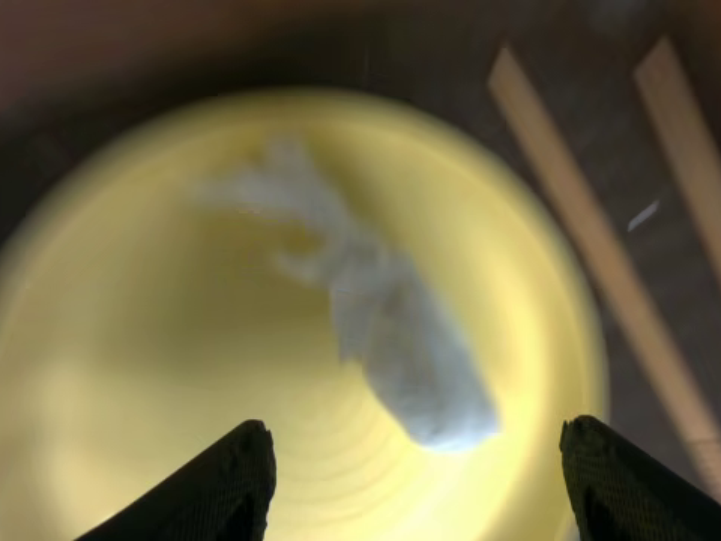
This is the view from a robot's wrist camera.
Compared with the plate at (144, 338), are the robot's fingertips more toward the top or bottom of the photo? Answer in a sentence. The robot's fingertips are closer to the bottom edge than the plate at (144, 338).
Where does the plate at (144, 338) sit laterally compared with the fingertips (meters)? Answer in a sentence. With respect to the gripper tips, the lateral displacement of the plate at (144, 338) is 0.085m left.
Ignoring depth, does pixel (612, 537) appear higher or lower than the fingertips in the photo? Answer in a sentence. Pixel (612, 537) is lower in the photo.
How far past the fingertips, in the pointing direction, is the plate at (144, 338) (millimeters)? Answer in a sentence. The forward distance from the fingertips along the gripper's axis to the plate at (144, 338) is 58mm.
